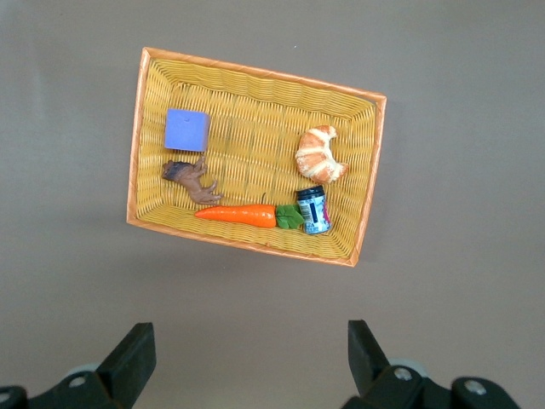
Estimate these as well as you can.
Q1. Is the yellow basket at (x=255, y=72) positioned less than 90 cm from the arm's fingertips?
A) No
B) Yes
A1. B

